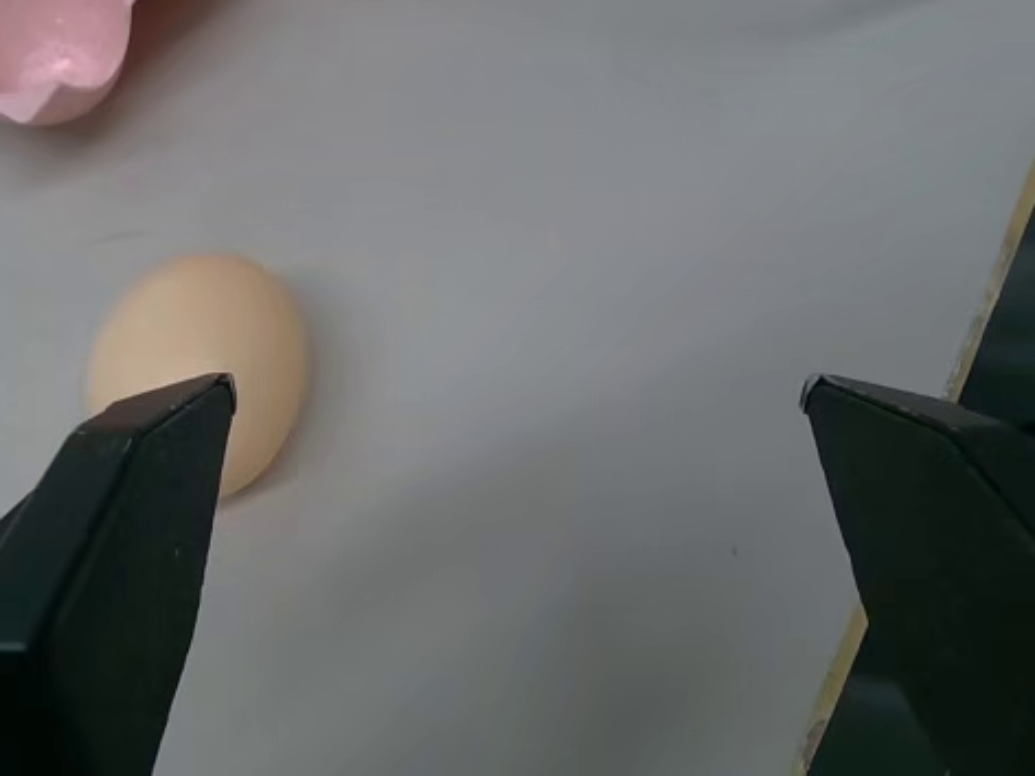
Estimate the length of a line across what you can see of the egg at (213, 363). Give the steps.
Actual size ≈ 3.8 cm
Opposite edges: (120, 302), (296, 417)
Apparent size = √((296 - 120)² + (417 - 302)²) = 210 px
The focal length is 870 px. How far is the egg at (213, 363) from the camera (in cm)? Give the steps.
Depth = focal length · actual size / apparent size = 870 · 3.8 / 210 = 15.7 cm
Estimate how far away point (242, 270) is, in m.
0.161
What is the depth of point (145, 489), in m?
0.074
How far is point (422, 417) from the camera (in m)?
0.178
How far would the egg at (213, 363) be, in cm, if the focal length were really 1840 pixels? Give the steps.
Depth = focal length · actual size / apparent size = 1840 · 3.8 / 210 = 33.3 cm
